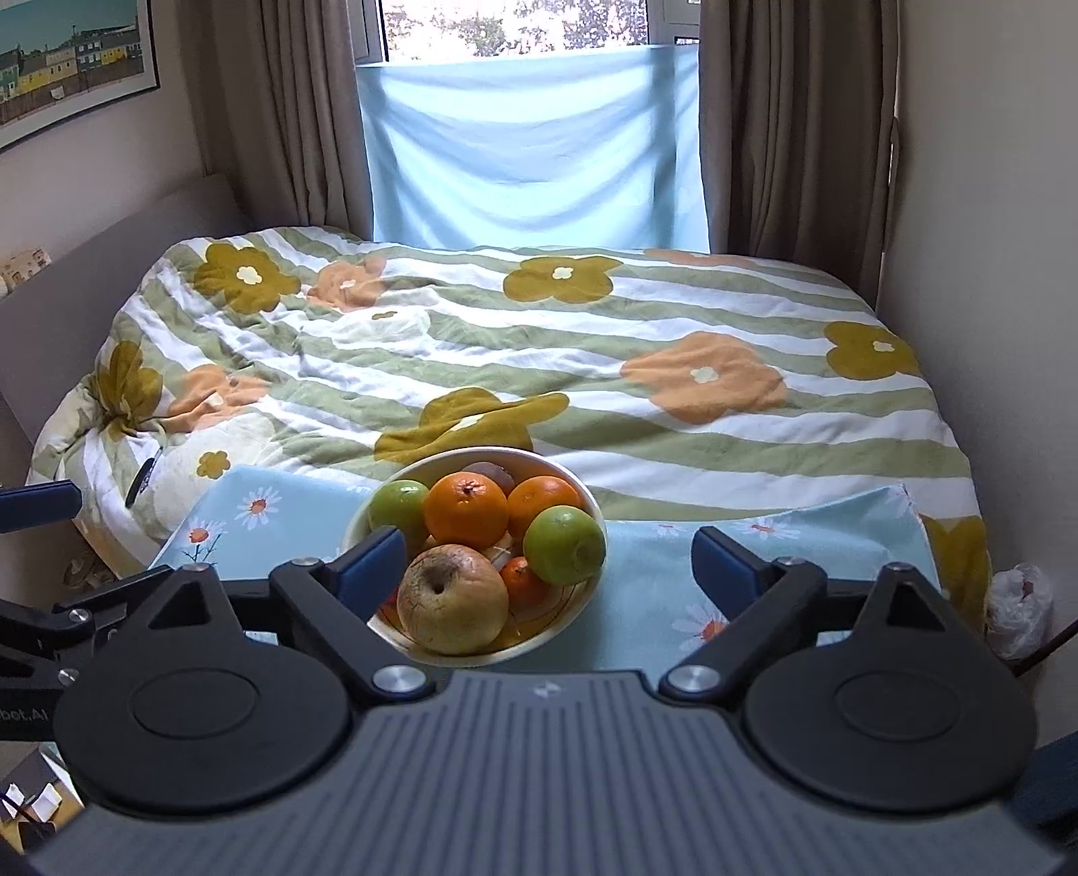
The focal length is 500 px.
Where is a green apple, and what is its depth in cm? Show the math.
Pixel: (563, 540)
Edges: (535, 517), (593, 574)
Span in pixels = sqrt((593 - 535)^2 + (574 - 517)^2) = 81 px
True span ≈ 5.2 cm
Depth = focal length * true span / span in pixels = 500 * 5.2 / 81 = 32.1 cm
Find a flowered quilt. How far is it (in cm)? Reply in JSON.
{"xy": [698, 387], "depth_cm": 79.6}
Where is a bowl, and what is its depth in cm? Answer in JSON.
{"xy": [533, 631], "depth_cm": 30.6}
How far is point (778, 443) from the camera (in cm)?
68.1
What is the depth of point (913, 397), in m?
0.678
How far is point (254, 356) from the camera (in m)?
1.010
